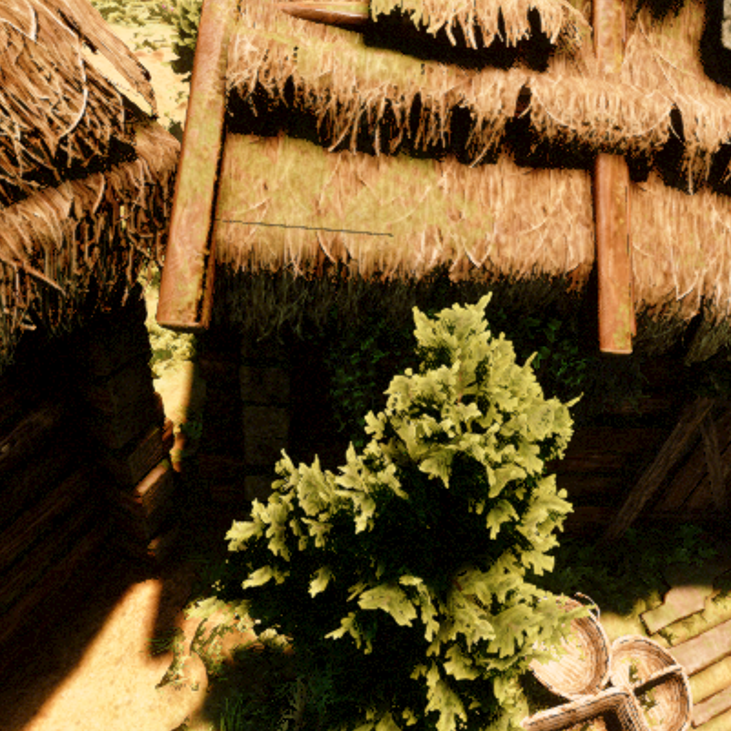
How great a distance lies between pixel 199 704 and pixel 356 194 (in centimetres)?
391

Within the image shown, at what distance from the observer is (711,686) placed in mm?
4993

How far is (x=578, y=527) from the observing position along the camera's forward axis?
565 centimetres

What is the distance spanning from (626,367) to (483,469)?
2276 mm

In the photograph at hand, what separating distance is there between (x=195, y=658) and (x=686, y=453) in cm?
428

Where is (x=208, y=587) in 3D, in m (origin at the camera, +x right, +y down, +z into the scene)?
(-1.23, 1.76, 5.32)

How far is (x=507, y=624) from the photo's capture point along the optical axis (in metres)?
2.71

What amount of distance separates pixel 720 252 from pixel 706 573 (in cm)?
388

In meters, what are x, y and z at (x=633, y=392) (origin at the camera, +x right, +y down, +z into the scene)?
(1.98, 0.19, 4.15)

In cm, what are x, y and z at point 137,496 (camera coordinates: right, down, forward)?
(-154, 86, 448)

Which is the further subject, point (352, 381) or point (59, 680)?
point (59, 680)

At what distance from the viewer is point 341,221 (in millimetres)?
2847

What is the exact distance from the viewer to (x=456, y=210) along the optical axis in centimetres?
288

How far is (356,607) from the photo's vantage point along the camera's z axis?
11.9 ft

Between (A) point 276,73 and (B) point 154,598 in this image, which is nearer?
(A) point 276,73

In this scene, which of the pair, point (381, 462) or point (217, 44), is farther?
point (217, 44)

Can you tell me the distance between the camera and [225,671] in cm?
492

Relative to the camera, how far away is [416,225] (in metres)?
2.86

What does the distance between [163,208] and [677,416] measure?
388 centimetres

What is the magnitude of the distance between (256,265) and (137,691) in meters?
3.53

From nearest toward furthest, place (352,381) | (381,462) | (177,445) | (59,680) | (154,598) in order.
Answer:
(381,462) < (352,381) < (59,680) < (154,598) < (177,445)

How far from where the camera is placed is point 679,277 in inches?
117

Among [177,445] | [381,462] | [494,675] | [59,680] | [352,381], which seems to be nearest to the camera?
[381,462]
